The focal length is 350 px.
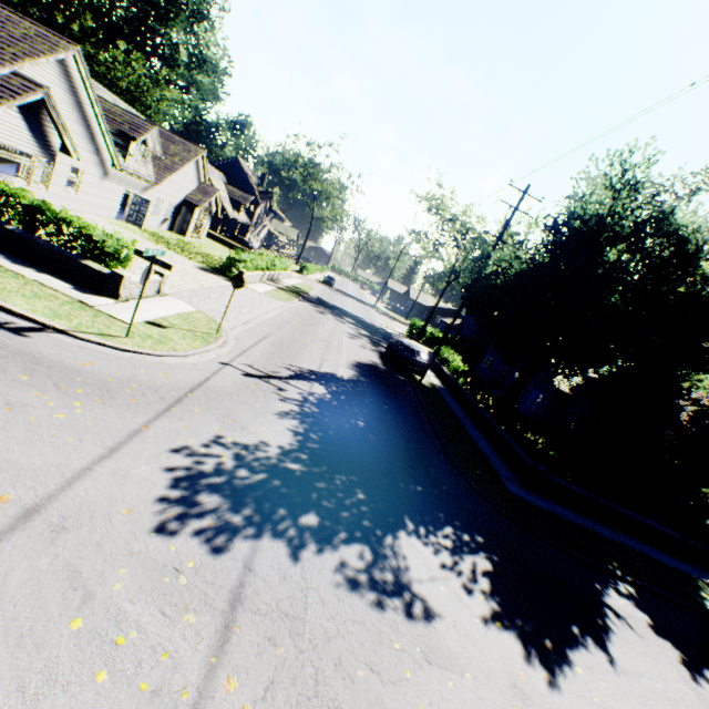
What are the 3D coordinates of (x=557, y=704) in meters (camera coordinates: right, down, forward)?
(2.99, 5.15, 5.22)

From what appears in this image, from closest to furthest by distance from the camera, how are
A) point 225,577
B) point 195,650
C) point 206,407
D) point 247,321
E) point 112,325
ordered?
point 195,650 → point 225,577 → point 206,407 → point 112,325 → point 247,321

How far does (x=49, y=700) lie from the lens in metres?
2.97

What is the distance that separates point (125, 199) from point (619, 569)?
46741 mm

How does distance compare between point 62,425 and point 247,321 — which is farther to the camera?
point 247,321

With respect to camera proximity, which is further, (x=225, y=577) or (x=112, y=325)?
(x=112, y=325)

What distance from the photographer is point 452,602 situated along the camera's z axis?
6.12 meters

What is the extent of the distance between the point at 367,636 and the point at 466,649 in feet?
5.69

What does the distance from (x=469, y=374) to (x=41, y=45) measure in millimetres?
27111

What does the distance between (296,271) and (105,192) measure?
3460cm

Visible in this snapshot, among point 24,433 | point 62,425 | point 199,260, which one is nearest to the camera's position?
point 24,433

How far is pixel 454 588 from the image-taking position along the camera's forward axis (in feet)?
21.2

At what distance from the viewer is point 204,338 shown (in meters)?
11.9

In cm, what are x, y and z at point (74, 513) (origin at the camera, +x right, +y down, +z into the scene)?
(-357, 203, 452)

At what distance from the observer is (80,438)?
567 cm

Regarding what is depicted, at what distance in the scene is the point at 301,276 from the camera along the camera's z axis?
53.8 metres

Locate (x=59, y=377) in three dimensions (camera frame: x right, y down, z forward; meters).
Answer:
(-5.66, 0.44, 6.79)

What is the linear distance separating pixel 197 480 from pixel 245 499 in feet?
2.83

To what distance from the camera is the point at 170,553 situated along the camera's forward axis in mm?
4617

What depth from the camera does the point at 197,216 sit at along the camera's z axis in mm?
33750

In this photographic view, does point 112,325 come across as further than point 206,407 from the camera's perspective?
Yes

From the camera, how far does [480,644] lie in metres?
5.57

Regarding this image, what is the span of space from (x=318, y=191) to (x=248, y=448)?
67299mm
